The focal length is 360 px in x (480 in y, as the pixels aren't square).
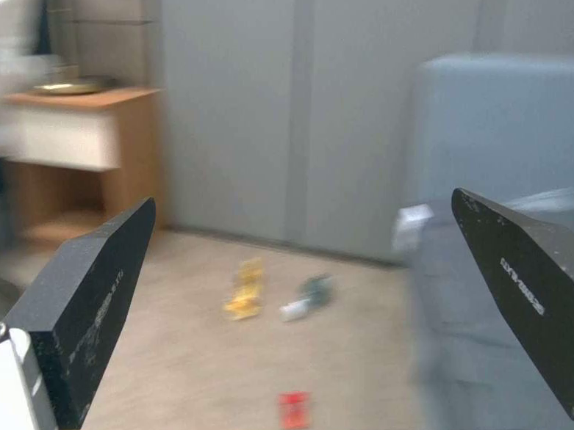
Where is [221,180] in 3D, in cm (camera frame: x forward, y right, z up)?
(137.5, -25.4, 10.1)

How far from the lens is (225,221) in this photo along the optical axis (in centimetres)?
144.0

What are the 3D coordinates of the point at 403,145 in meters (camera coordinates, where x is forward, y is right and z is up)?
(1.173, 0.382, 0.172)

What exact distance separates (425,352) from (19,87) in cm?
129.6

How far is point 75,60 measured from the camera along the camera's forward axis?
1320 mm

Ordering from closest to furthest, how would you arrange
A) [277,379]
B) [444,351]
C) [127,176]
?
[444,351]
[277,379]
[127,176]

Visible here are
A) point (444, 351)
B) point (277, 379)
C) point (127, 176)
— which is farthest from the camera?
point (127, 176)

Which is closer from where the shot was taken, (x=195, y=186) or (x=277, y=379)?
(x=277, y=379)

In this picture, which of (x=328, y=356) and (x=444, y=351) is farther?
(x=328, y=356)

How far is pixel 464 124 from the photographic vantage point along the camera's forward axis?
37.89 inches

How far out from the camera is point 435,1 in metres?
1.000

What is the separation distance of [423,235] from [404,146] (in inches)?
18.80

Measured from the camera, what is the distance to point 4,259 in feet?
3.996

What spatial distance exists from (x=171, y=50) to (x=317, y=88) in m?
0.525

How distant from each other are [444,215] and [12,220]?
1.479 metres

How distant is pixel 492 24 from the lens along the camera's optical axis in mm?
993

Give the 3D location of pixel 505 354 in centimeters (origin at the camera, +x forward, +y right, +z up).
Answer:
(48.4, 28.9, -13.8)

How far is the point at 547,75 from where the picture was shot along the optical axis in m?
0.891

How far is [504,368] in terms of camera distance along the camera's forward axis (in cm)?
46.2

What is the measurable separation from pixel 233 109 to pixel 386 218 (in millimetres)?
620

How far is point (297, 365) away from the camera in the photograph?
0.953 metres

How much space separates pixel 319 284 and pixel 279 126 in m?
0.433

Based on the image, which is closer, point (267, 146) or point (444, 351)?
point (444, 351)
